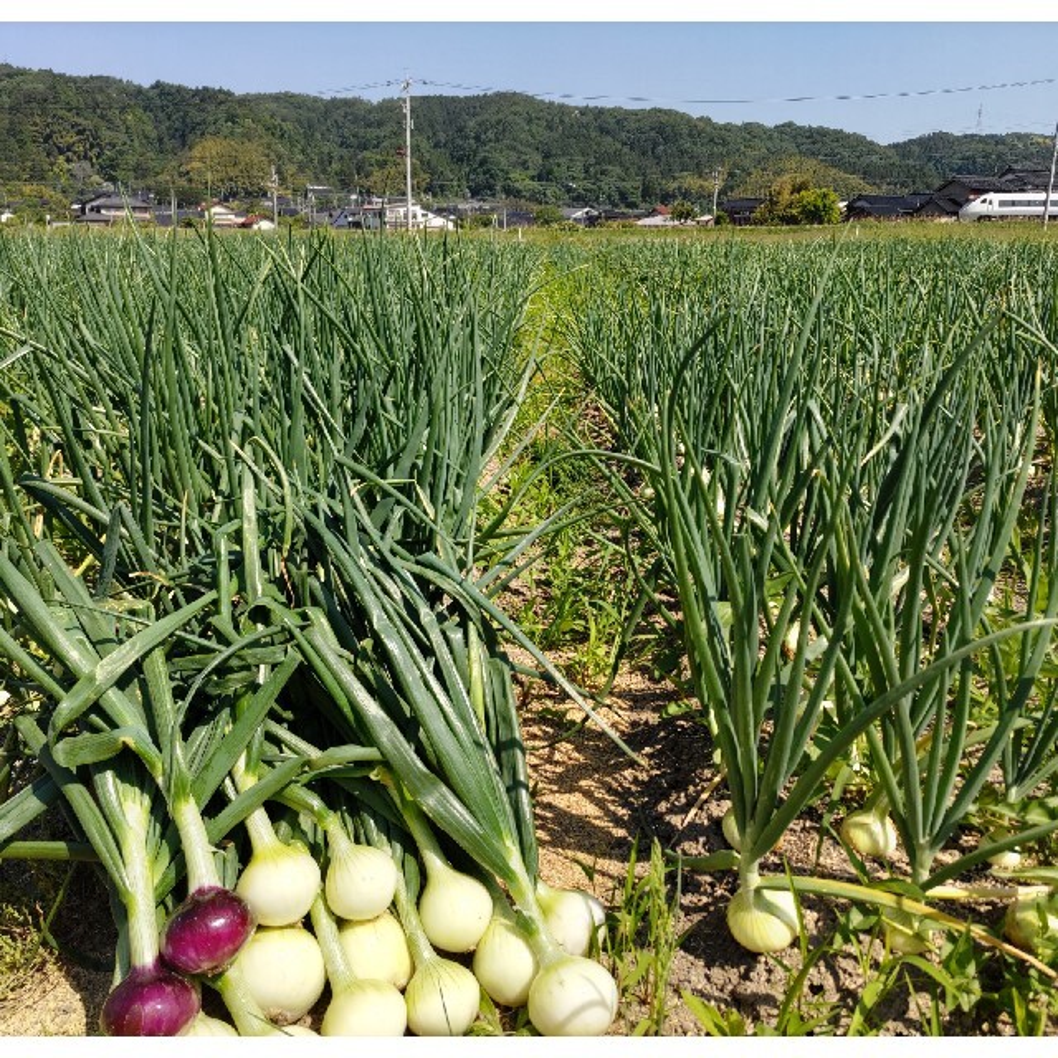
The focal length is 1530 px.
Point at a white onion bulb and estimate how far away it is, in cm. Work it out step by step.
Pixel: (283, 972)
Edges: (271, 929), (296, 1020)
Apparent size = sqrt((296 - 271)^2 + (1020 - 929)^2) = 94 px
Real size: about 8.4 cm
Depth = focal length * real size / apparent size = 1530 * 8.4 / 94 = 136.7 cm
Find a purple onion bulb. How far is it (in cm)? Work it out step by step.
Pixel: (149, 1004)
Edges: (100, 1017), (197, 992)
Apparent size = sqrt((197 - 100)^2 + (1017 - 992)^2) = 100 px
Real size: about 8.6 cm
Depth = focal length * real size / apparent size = 1530 * 8.6 / 100 = 131.6 cm
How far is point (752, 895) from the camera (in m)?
1.433
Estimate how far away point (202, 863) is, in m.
1.369
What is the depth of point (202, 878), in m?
1.364
